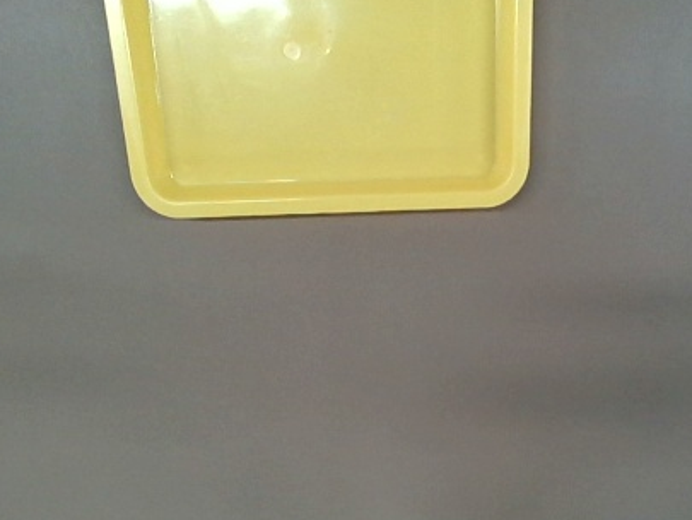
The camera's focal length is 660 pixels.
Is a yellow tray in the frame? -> yes
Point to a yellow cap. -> yellow cap not found
